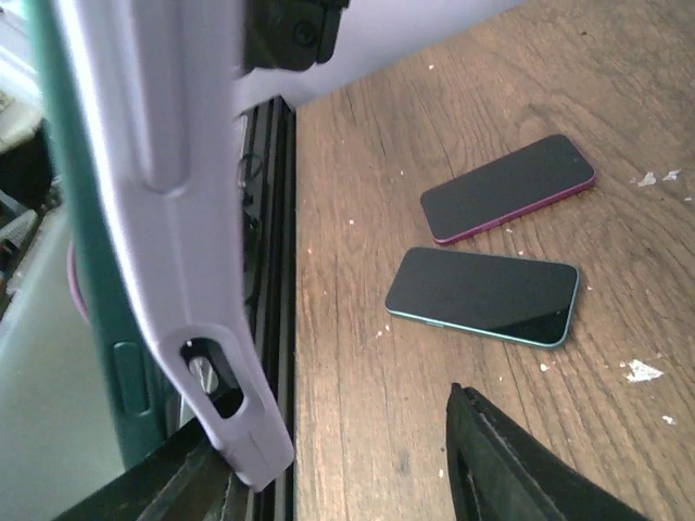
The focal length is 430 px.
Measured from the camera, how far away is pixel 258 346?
1.374 feet

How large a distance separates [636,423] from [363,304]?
221mm

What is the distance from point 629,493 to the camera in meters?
0.241

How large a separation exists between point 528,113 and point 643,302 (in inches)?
9.25

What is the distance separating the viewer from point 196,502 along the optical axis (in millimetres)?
69

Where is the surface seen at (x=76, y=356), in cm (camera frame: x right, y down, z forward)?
(-34.3, 12.3, 53.6)

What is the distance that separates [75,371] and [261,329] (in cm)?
27.4

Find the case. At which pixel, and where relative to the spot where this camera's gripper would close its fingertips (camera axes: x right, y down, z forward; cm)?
[162,218], offset (-2.0, -3.9, -5.2)

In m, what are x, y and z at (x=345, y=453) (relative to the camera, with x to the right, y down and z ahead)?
(0.000, 0.148, 0.324)

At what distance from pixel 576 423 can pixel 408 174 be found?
11.41 inches

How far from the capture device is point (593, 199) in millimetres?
354

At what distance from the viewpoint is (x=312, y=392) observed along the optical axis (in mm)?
366

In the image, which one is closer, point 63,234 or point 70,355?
point 70,355

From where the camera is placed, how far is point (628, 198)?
0.340 metres

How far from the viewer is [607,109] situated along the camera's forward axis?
39.9cm

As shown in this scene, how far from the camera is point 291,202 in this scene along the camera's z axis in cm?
52.7

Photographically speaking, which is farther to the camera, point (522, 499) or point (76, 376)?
point (76, 376)

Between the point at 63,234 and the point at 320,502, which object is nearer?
the point at 320,502
